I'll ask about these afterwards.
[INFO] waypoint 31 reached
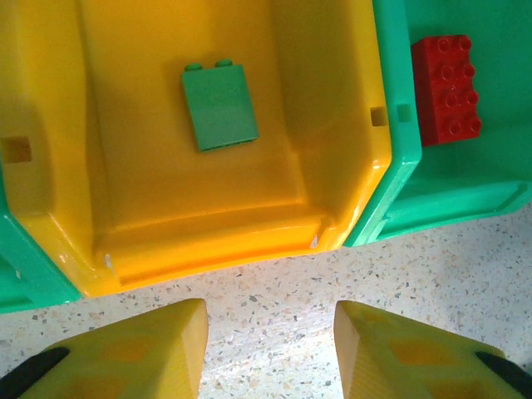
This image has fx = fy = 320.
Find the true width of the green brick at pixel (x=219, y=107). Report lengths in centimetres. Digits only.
3.1
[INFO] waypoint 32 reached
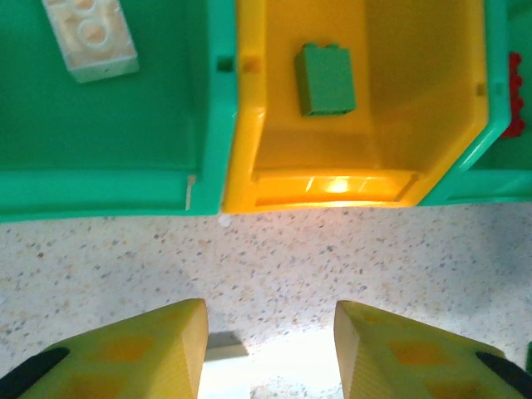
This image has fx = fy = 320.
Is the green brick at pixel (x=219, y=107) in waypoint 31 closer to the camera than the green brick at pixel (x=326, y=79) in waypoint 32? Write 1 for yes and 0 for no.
1
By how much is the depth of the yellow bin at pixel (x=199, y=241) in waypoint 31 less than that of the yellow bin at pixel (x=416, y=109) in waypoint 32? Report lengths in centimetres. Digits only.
5.6
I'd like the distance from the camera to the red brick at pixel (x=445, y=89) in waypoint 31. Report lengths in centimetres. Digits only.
19.2
